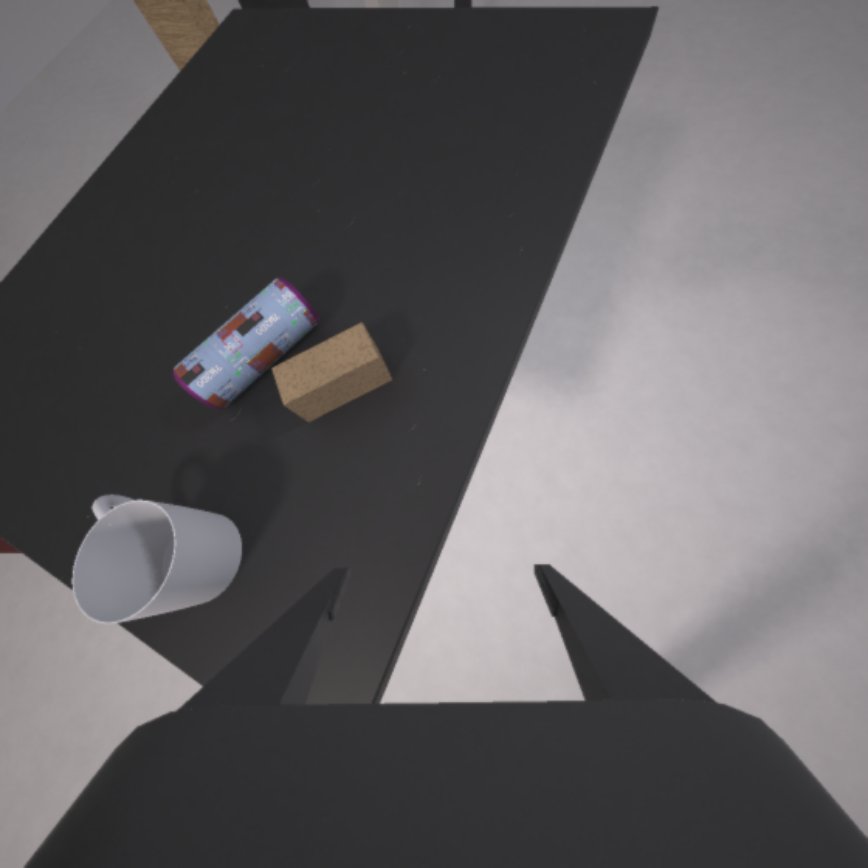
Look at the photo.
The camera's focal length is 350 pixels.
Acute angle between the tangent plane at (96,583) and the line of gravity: 1 deg
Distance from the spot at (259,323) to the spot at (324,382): 3.6 in
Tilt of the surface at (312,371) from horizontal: 0 deg
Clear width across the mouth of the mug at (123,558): 3.1 in
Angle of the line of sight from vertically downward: 21 deg
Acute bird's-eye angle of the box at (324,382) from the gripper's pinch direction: 24 deg
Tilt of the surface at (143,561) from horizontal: 87 deg
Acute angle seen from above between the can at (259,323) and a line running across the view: 44 deg
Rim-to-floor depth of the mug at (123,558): 2.6 in
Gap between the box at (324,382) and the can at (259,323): 1.1 in
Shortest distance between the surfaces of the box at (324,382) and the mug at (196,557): 4.3 in
